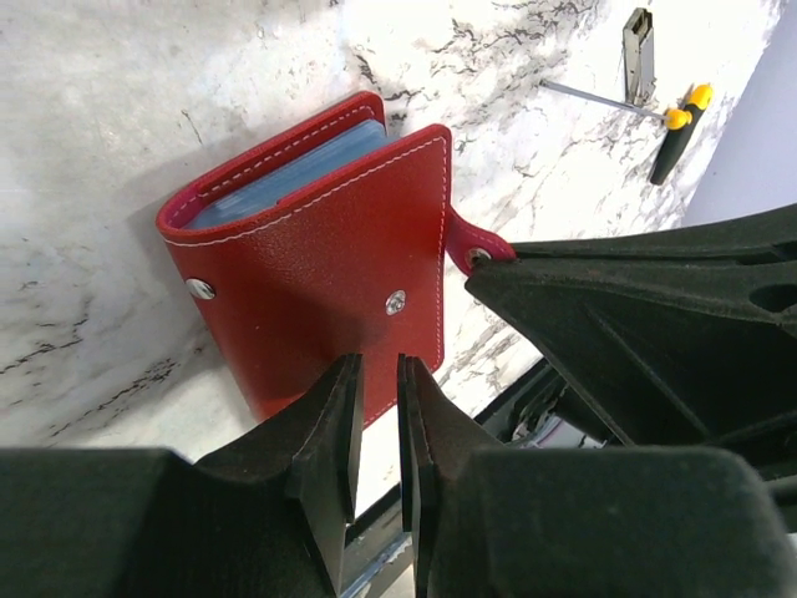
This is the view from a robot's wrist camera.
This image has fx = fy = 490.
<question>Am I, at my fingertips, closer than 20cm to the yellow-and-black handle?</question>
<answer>No</answer>
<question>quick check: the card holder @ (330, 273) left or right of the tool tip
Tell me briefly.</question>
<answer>Going by the photo, left.</answer>
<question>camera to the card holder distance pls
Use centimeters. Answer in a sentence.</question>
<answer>It's about 12.8cm away.</answer>
